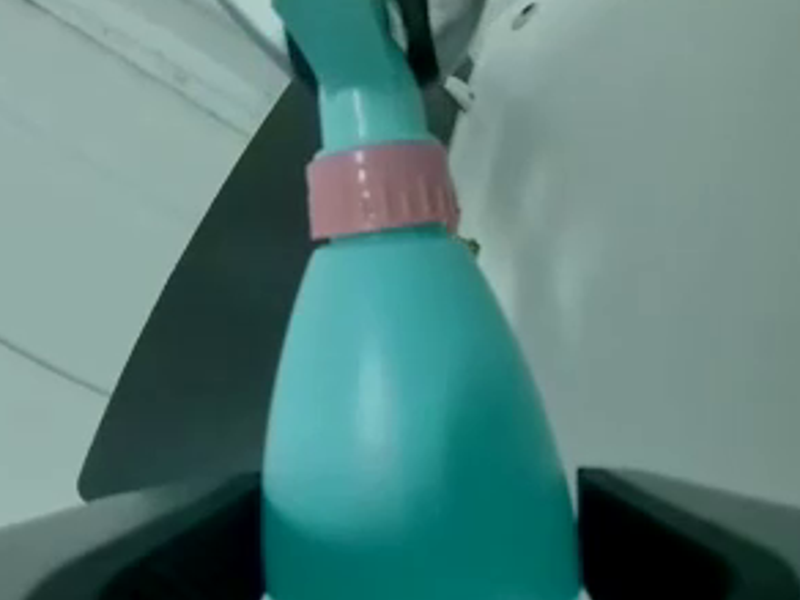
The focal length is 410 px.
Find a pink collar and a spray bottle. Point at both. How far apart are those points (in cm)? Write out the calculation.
Pink collar: pixel (382, 193), depth: about 9.4 cm
Spray bottle: pixel (417, 530), depth: about 8.0 cm
Offset in the image plane: about 7.4 cm
Depth offset = 9.4 - 8.0 = 1.4 cm
Straight-line distance = sqrt(offset in the image plane^2 + depth offset^2) = sqrt(7.4^2 + 1.4^2) = 7.5 cm
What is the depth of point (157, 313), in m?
0.34
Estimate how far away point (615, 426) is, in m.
0.23
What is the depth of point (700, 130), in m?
0.26
